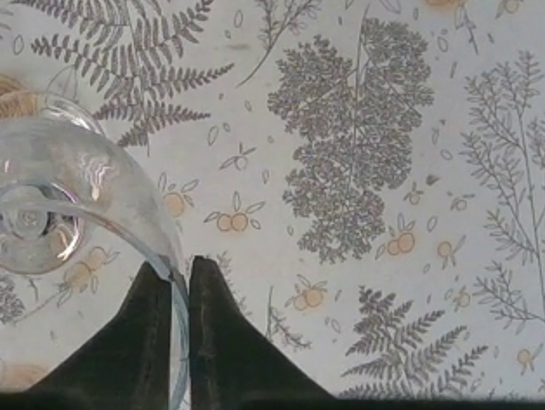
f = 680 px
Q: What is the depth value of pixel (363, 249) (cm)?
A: 38.5 cm.
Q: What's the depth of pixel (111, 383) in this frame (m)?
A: 0.080 m.
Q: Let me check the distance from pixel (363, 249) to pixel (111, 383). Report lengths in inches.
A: 12.3 in.
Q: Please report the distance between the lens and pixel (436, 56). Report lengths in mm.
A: 373 mm.
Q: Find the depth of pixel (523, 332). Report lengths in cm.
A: 42.3 cm.
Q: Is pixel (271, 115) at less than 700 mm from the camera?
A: Yes.
